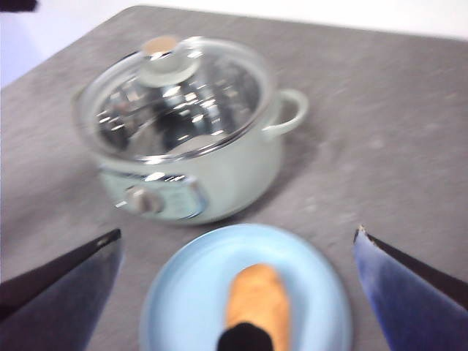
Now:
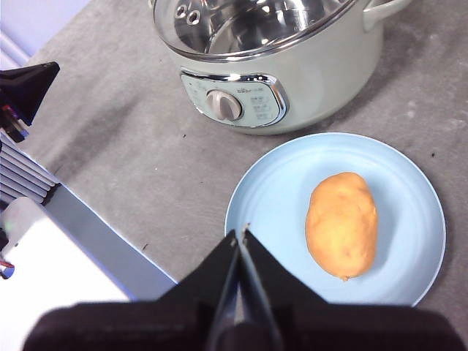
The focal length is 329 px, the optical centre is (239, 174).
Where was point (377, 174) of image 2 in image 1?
[287, 263]
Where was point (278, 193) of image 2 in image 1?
[198, 285]
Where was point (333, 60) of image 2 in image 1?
[244, 164]
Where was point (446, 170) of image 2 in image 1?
[343, 257]
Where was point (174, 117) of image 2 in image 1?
[91, 206]
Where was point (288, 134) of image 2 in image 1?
[207, 225]
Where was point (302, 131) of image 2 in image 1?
[220, 223]
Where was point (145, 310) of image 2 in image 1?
on the gripper
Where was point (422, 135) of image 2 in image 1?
[321, 226]
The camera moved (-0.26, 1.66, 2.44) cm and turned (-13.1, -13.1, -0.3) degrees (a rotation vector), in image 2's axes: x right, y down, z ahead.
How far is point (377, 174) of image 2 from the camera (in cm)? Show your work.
Match in image 1: (287, 263)
Lens distortion: small
Corrected for the turn = (287, 263) rotated by (13.1, 13.1, 0.3) degrees = (365, 189)
Shift in y = 189 − 174 = 15 px
Pixels from centre = 189 − 174 = 15 px
Depth = (focal length × move down − pixels from centre × move ahead) / shift = (329 × 1.66 − 15 × 2.44) / 15 = (546.14 − 36.6) / 15 = 509.54 / 15 = 34.0 cm
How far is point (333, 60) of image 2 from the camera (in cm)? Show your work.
Match in image 1: (244, 164)
Lens distortion: small
Corrected for the turn = (244, 164) rotated by (13.1, 13.1, 0.3) degrees = (323, 85)
Shift in y = 85 − 60 = 25 px
Pixels from centre = 85 − 174 = -89 px
Depth = (focal length × move down − pixels from centre × move ahead) / shift = (329 × 1.66 − (-89) × 2.44) / 25 = (546.14 − (-217.16)) / 25 = 763.3 / 25 = 30.5 cm
